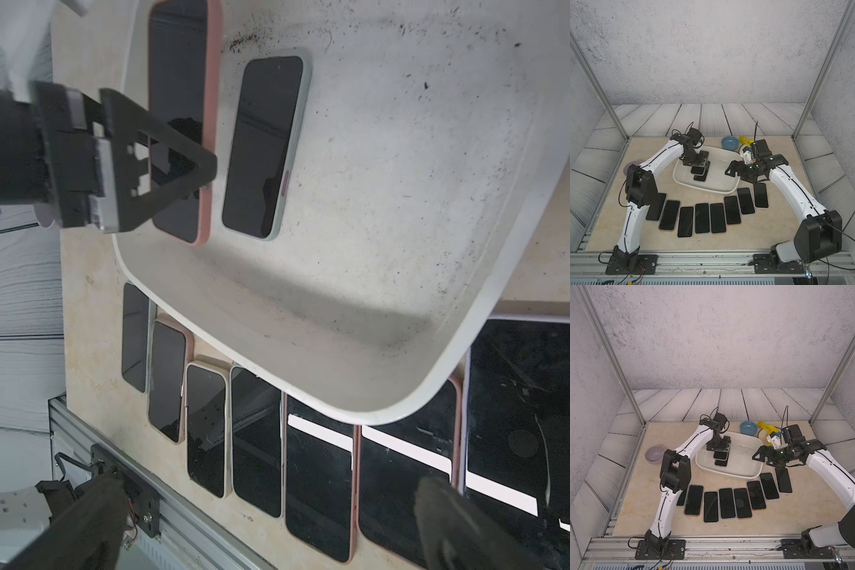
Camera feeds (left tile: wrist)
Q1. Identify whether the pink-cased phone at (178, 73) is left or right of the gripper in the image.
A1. Left.

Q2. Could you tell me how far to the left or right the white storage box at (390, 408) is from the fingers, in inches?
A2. Right 2.6 in.

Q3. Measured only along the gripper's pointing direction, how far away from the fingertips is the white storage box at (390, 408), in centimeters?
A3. 7.7 cm.

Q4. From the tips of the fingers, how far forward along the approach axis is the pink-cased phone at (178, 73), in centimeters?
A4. 19.6 cm.

